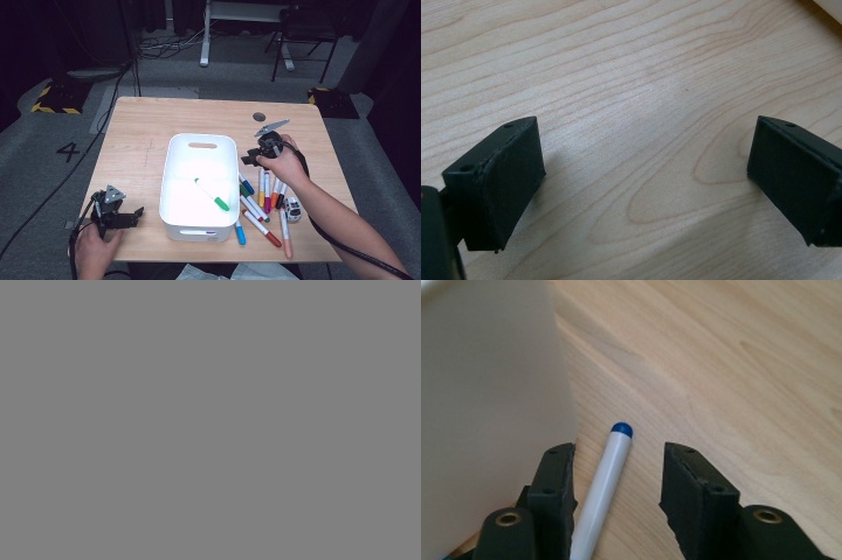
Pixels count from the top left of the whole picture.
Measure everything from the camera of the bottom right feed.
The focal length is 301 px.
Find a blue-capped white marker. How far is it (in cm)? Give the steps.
Location: (598, 487)
Edges: (579, 514), (602, 523)
Span in the image = sqrt((602 - 579)^2 + (523 - 514)^2) = 25 px
Physical span ≈ 1.4 cm
Distance = focal length * physical span / span in the image = 301 * 1.4 / 25 = 16.9 cm
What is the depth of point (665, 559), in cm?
17.2
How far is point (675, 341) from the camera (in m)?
0.226
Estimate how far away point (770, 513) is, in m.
0.070
